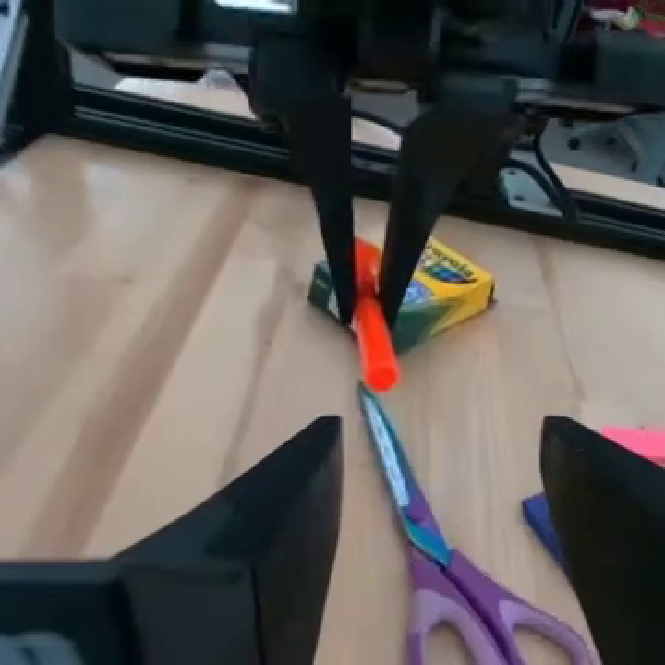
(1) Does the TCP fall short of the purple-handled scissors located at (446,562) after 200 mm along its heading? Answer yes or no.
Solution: No.
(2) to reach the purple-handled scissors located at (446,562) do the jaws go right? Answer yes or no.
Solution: Yes.
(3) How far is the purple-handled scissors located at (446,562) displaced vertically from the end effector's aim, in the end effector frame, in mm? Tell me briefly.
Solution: Go 121 mm down.
